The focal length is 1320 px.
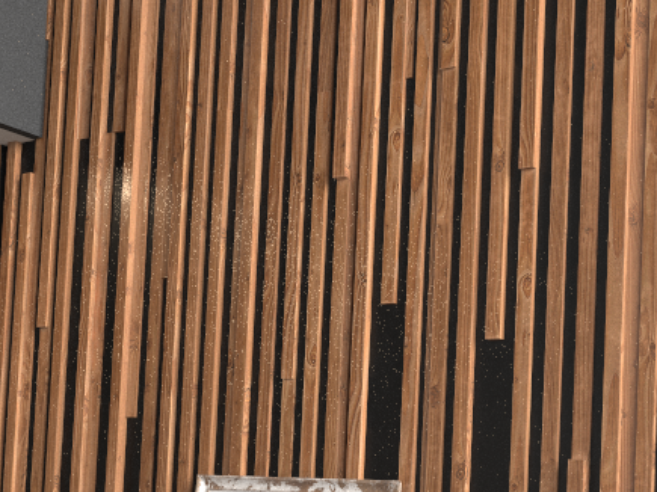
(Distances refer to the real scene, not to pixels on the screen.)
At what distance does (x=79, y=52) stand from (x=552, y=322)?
2072 mm

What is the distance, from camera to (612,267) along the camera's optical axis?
11.3 ft

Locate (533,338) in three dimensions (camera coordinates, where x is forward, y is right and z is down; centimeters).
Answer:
(356, 54, 25)

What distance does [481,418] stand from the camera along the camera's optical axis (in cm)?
360

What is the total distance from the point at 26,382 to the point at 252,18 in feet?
4.84

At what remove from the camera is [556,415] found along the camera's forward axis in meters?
3.46

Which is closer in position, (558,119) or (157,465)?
(558,119)

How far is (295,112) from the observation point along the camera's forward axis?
13.6ft

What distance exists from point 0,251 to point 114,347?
74 centimetres

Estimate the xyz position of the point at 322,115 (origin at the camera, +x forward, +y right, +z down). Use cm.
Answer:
(407, -2, -39)

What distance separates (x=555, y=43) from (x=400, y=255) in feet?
2.30

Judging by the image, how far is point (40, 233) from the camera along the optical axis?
4.70 metres

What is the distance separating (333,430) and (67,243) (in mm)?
1302

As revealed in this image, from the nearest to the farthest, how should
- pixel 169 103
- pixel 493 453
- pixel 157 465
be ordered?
pixel 493 453, pixel 157 465, pixel 169 103

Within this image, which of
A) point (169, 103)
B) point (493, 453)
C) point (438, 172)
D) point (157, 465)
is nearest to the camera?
point (493, 453)

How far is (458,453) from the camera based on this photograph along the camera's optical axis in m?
3.58

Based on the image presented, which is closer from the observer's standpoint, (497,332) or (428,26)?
(497,332)

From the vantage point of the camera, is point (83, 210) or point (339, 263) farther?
point (83, 210)

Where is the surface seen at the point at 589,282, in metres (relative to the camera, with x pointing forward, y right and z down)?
(3.49, 0.67, 0.10)

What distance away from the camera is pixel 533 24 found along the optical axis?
3.71 m

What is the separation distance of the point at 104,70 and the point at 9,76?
1.13 ft

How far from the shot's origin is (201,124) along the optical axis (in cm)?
433

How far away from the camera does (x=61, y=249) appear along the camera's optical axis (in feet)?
15.0
